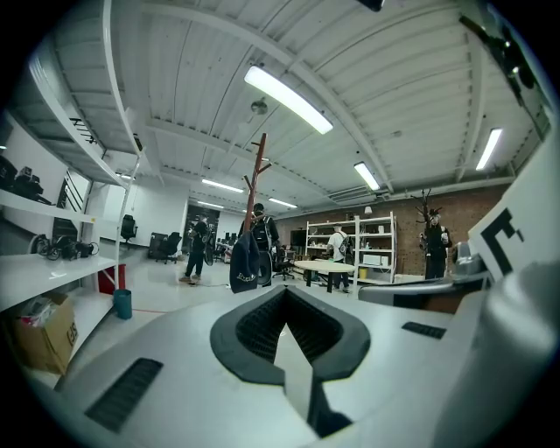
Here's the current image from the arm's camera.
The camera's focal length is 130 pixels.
Query: Tell me how far into the scene pixel (339, 129) sits, measured from the camera. Roughly is fine. Tell me briefly.
Result: 6ft, roughly.
Query: Tell me the distance between the camera and pixel (181, 243). Roughly is fine. Tell me briefly.
Result: Approximately 14ft.
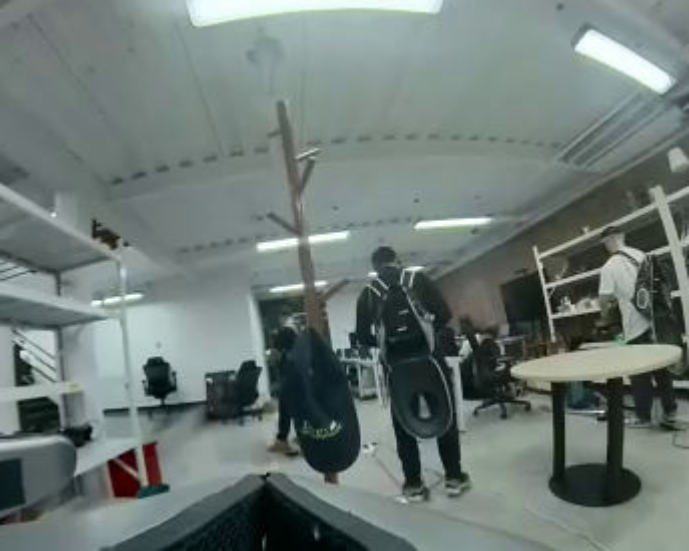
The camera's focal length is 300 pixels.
Query: Tell me how far into the scene pixel (327, 381) sits, measured from the camera. Roughly is fine. Tell me briefly.
Result: 2ft, roughly.
Query: Tell me the distance between the camera and pixel (377, 189). Roughly is fine. Tell me briefly.
Result: Approximately 12ft.
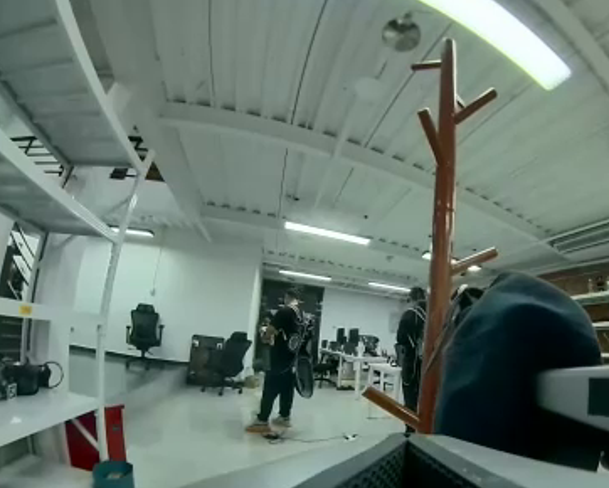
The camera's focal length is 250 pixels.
Query: Tell me how far into the scene the coat stand @ (441, 224) sits, measured from the camera. Roughly is fine. Tell me briefly.
Result: 1ft, roughly.
Query: Tell me the distance between the camera and pixel (266, 143). Roughly is fine. Tell me briefly.
Result: Approximately 9ft.
